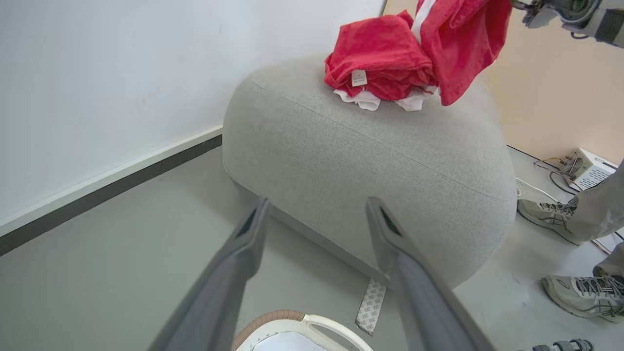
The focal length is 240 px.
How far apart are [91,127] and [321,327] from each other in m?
0.551

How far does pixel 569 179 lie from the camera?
1.203 m

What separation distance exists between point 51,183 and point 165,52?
0.341 metres

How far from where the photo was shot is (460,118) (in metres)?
0.437

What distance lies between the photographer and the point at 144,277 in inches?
17.30

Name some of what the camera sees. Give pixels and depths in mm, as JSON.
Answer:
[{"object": "red garment", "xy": [463, 43], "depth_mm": 334}, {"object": "clothing", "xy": [380, 68], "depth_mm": 358}]

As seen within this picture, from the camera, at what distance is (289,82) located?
42.9 centimetres

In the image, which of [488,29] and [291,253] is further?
[291,253]

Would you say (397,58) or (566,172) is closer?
(397,58)

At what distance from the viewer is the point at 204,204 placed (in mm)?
597

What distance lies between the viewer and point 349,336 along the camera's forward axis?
0.973 ft

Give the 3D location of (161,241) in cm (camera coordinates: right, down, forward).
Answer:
(-32.5, 11.5, 50.0)

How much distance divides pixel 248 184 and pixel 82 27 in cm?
37.9

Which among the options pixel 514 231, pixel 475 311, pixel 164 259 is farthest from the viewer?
pixel 514 231

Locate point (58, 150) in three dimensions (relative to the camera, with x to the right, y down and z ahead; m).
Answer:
(-0.465, -0.067, 0.407)

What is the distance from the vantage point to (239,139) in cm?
46.4

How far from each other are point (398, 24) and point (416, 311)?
16.50 inches

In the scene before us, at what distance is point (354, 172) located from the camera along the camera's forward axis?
0.382 m
